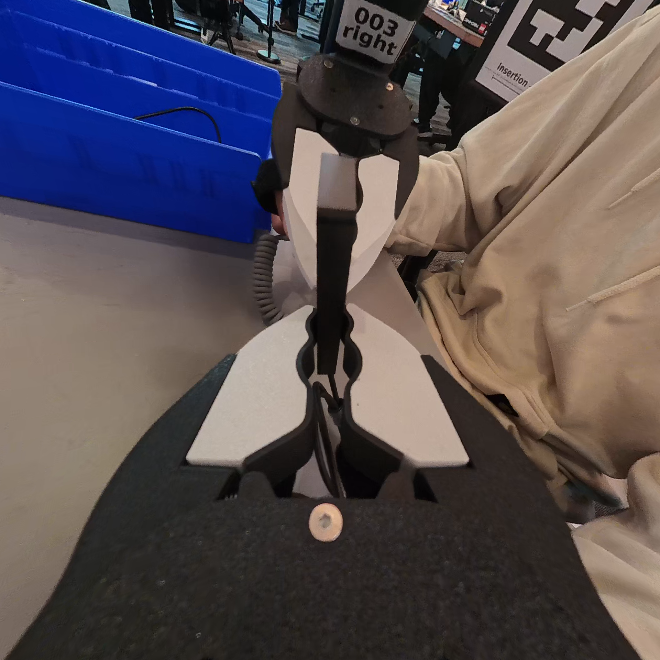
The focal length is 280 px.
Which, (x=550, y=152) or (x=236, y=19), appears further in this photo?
(x=236, y=19)

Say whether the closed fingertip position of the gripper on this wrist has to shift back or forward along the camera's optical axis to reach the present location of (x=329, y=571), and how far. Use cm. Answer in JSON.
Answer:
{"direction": "back", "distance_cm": 10.0}

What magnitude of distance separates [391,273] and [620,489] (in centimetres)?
41.6

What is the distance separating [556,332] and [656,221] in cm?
13.5

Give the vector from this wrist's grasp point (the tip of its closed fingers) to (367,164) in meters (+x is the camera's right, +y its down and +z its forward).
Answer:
(0.024, -0.088, 0.020)

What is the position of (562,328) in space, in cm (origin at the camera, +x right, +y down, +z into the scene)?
(27.9, -0.1, 33.3)

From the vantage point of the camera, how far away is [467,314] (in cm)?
45.6

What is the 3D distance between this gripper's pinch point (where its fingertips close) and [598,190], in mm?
365

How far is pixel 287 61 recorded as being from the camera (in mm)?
3025

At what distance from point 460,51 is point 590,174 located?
2087 mm

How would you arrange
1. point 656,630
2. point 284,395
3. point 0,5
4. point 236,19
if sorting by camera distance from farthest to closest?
point 236,19, point 0,5, point 656,630, point 284,395

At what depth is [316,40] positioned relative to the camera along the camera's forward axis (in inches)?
149.72

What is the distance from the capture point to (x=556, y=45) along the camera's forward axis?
20.39 inches

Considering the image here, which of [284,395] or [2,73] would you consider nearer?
[284,395]

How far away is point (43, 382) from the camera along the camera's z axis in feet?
0.60

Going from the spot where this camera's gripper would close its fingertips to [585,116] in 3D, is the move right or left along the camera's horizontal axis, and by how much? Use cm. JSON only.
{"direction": "right", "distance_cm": 28.1}

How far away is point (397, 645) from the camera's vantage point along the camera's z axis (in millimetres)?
37

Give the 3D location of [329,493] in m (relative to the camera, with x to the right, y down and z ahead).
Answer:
(0.000, 0.114, 0.193)

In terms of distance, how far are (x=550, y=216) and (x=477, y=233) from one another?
11.8 centimetres

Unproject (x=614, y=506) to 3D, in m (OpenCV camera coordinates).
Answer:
(0.388, 0.241, 0.377)

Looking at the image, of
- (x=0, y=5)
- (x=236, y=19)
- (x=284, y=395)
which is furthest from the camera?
(x=236, y=19)

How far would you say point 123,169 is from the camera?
229mm

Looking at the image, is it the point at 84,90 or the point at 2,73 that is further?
the point at 84,90

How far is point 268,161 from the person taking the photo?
175 millimetres

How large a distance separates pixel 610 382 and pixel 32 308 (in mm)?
551

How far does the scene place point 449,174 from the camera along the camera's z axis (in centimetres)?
38.1

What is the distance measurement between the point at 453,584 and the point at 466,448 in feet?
0.10
